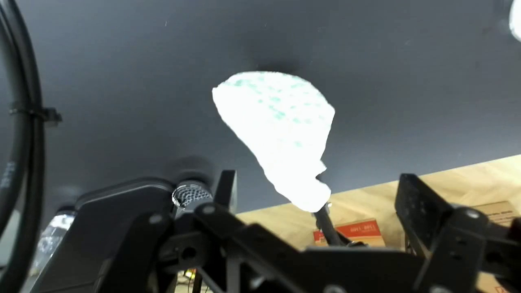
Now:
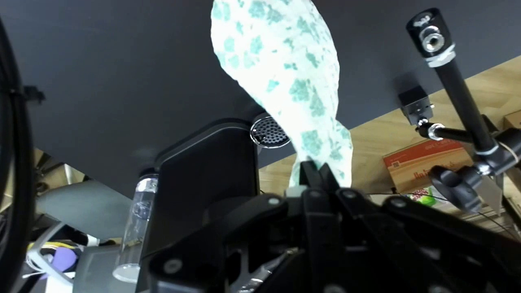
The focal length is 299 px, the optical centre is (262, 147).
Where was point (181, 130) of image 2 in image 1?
[110, 178]
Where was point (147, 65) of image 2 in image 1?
[92, 120]
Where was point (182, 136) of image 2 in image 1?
[110, 184]
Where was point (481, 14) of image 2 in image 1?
[367, 145]
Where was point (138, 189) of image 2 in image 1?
[52, 223]
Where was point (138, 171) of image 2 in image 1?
[57, 206]
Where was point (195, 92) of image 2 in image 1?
[130, 150]
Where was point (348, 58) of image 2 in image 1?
hidden
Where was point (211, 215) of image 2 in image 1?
[109, 268]
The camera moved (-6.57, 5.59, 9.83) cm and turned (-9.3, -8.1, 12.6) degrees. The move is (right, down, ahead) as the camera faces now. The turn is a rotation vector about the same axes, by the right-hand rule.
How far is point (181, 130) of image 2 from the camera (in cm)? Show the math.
In image 1: (110, 178)
Lens distortion: small
Corrected for the turn = (110, 178) rotated by (9.3, 8.1, -12.6) degrees = (165, 155)
Disparity in y = 155 - 130 = 25 px
Pixels from centre = 155 - 147 = 8 px
Depth = (focal length × move down - pixels from centre × move ahead) / disparity = (299 × 5.59 - 8 × 9.83) / 25 = (1671.41 - 78.64) / 25 = 1592.77 / 25 = 63.7 cm
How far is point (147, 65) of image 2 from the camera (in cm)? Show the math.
In image 1: (92, 120)
Lens distortion: small
Corrected for the turn = (92, 120) rotated by (9.3, 8.1, -12.6) degrees = (135, 106)
Disparity in y = 106 - 65 = 41 px
Pixels from centre = 106 - 147 = -41 px
Depth = (focal length × move down - pixels from centre × move ahead) / disparity = (299 × 5.59 - (-41) × 9.83) / 41 = (1671.41 - (-403.03)) / 41 = 2074.44 / 41 = 50.6 cm
